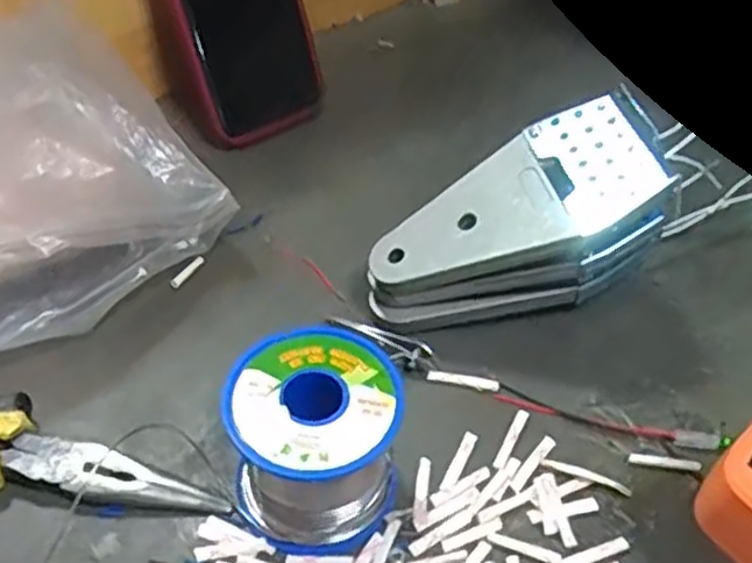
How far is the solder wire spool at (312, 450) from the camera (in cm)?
31.5
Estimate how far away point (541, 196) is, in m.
0.354
